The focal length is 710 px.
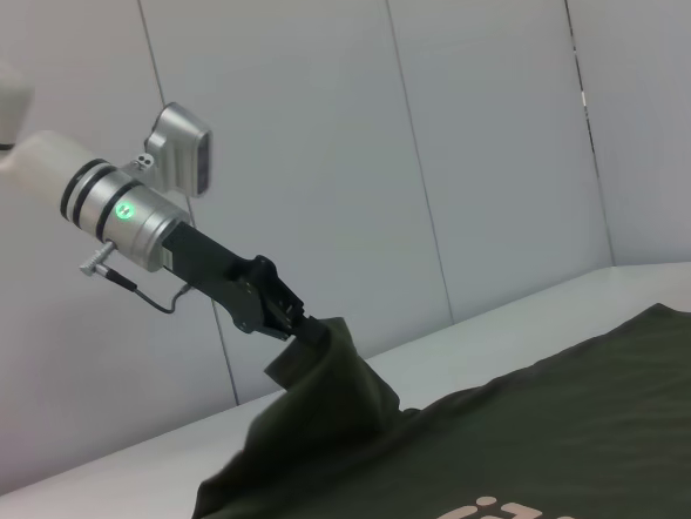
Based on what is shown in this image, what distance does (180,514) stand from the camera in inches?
23.06

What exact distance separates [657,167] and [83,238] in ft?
2.994

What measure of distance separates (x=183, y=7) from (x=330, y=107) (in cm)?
23.9

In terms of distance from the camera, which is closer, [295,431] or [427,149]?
[295,431]

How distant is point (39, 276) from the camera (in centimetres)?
82.2

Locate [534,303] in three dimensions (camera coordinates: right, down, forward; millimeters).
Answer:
(301, 70, 1135)

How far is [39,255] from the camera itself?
32.42 inches

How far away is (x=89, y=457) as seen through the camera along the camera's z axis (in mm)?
834

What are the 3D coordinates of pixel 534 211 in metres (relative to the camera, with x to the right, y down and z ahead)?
(0.326, -0.082, 1.234)

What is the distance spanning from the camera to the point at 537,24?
124.4cm

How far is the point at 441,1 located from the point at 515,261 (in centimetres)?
44.1

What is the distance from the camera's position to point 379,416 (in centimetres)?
63.2

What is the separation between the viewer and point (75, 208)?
0.592 m

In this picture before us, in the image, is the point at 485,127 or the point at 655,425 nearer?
the point at 655,425

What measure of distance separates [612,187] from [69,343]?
0.945 m

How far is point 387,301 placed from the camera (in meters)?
1.071

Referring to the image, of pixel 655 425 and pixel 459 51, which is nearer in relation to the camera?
pixel 655 425

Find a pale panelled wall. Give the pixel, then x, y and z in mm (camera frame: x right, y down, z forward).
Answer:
[312,121], at (-47, -197, 1019)
